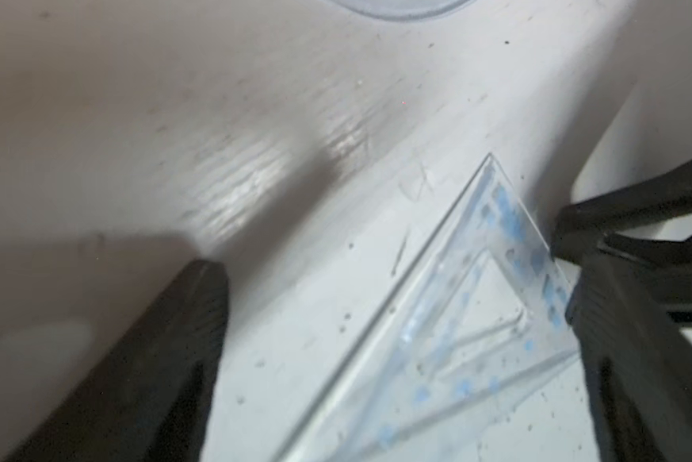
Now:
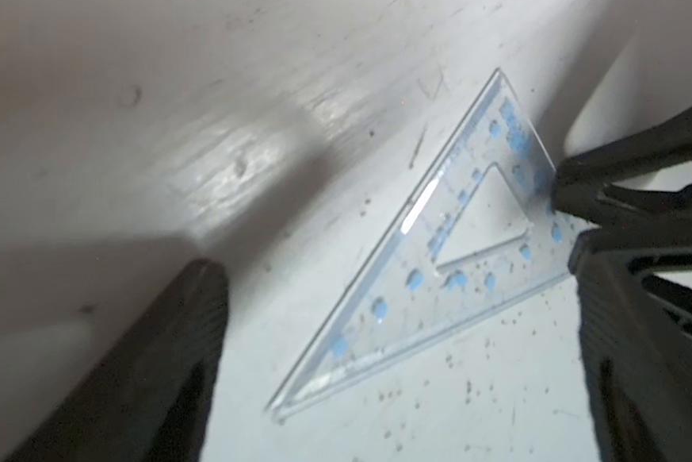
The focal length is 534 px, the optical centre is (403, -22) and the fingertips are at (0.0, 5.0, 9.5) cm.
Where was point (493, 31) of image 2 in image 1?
[479, 122]
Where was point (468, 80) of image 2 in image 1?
[453, 177]
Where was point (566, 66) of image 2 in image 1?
[559, 142]
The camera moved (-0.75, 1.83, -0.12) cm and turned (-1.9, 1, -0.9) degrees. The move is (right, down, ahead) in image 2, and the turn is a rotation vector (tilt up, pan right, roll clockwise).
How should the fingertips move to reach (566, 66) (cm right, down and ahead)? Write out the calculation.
In image 1: (559, 142)
Lens distortion: small
With the camera's turn undone = (559, 142) rotated by (1.9, -1, 0.9) degrees = (545, 124)
Disparity in y = 124 - 66 = 58 px
Pixels from centre = 124 - (-22) = 146 px
Depth = (focal length * move down - pixels from centre * move ahead) / disparity = (534 * 1.83 - 146 * (-0.12)) / 58 = (977.22 - (-17.52)) / 58 = 994.74 / 58 = 17.2 cm
Right of the camera ≈ 5.2 cm
Down from the camera ≈ 2.6 cm
Offset = (right, down, depth) - fingertips = (5.2, 2.6, 17.2) - (0.0, 5.0, 9.5) = (5.2, -2.4, 7.7) cm
Between the fingers? no
